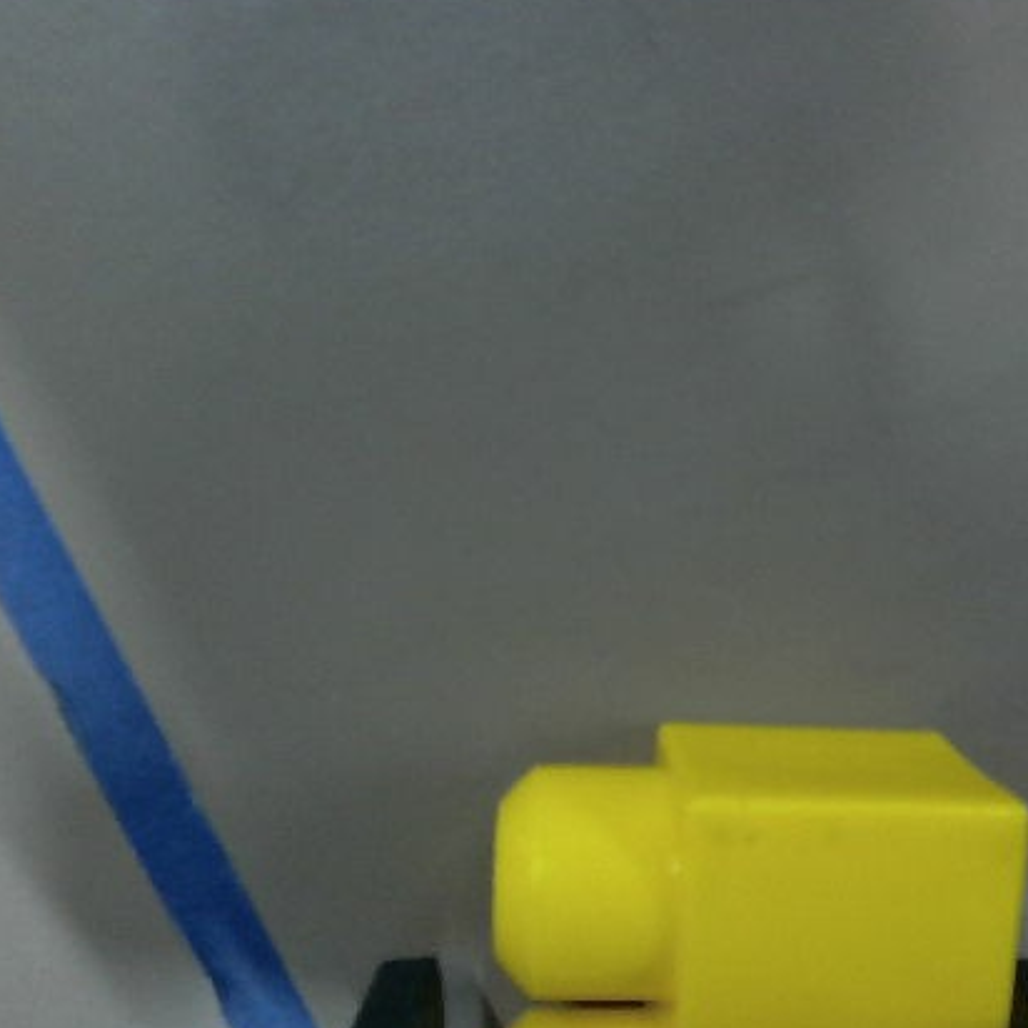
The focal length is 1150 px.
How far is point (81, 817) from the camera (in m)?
0.149
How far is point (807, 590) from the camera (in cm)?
15.1
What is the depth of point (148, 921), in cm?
15.1
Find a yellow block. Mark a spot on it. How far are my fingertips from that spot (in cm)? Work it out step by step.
Where the fingertips would meet: at (727, 999), depth ≈ 16.0 cm
Yellow block: at (807, 894), depth ≈ 12.7 cm
Ahead = object depth - fingertip depth = 12.7 - 16.0 = -3.3 cm
Right of the fingertips ≈ 0.6 cm
Down from the fingertips ≈ -2.4 cm
Straight-line distance = sqrt(ahead^2 + right^2 + down^2) = sqrt((-3.3)^2 + 0.6^2 + (-2.4)^2) = 4.1 cm
